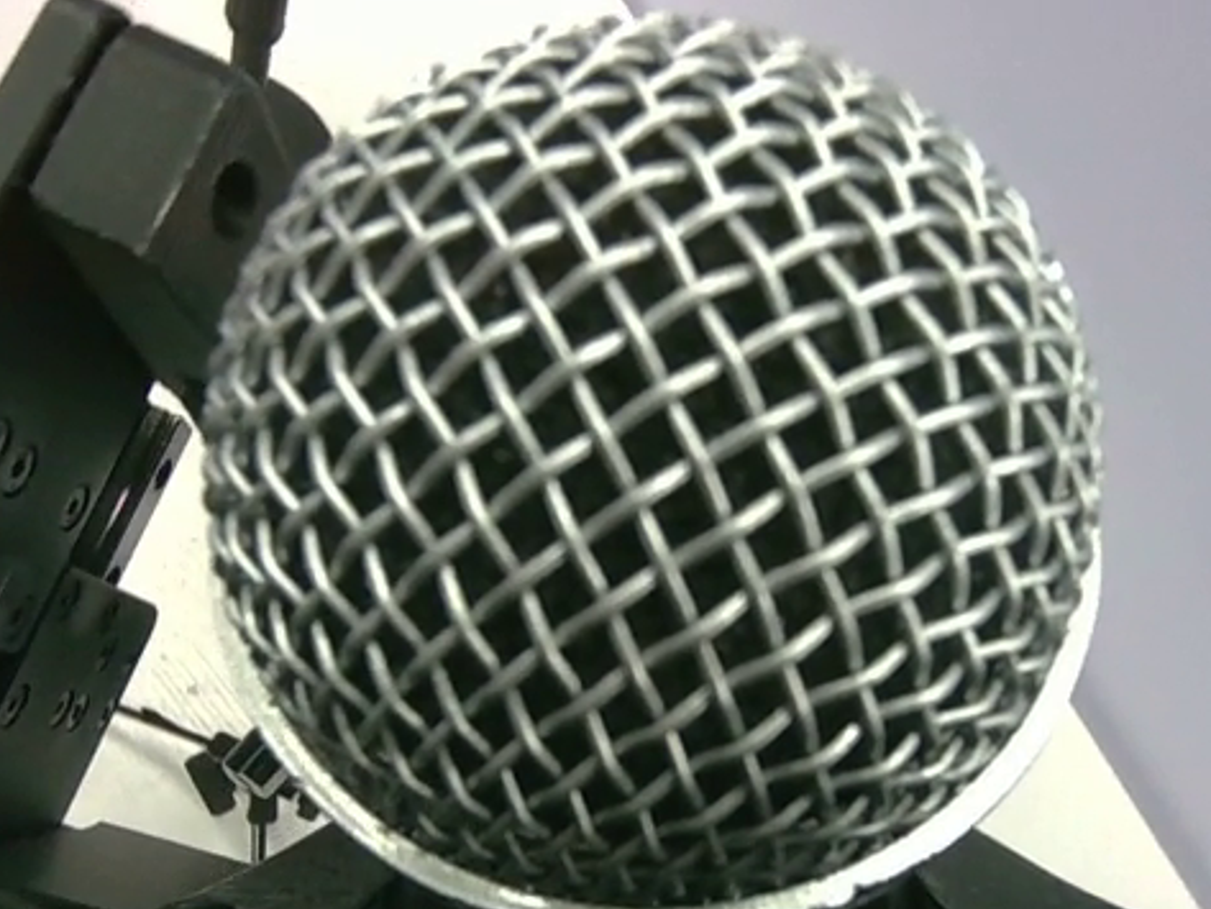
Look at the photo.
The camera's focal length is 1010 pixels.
Input: What's the actual width across the microphone?
Output: 6.5 centimetres
Input: Please report the distance between the lens and the microphone.
Output: 5.7 centimetres
